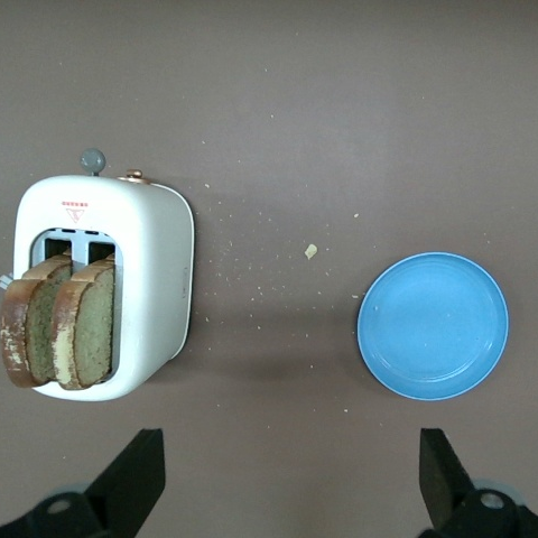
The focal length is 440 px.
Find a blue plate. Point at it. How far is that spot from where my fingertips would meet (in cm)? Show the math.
Where the fingertips would meet: pixel (294, 438), depth ≈ 16.4 cm
Blue plate: pixel (433, 322), depth ≈ 58.2 cm
Forward = object depth − fingertip depth = 58.2 − 16.4 = 41.8 cm
Right of the fingertips ≈ 16.0 cm
Down from the fingertips ≈ 0.2 cm
Straight-line distance = √(forward² + right² + down²) = √(41.8² + 16.0² + 0.2²) = 44.8 cm
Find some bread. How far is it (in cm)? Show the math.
Pixel: (27, 308)
Edge pixels: (20, 386), (40, 262)
Apparent size = √((40 − 20)² + (386 − 262)²) = 126 px
Actual size ≈ 10.8 cm
Depth = focal length × actual size / apparent size = 440 × 10.8 / 126 = 37.7 cm
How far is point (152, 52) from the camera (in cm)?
53.6
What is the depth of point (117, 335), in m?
0.42
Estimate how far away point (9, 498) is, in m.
0.61
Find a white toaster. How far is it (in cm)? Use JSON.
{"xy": [131, 218], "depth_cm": 40.4}
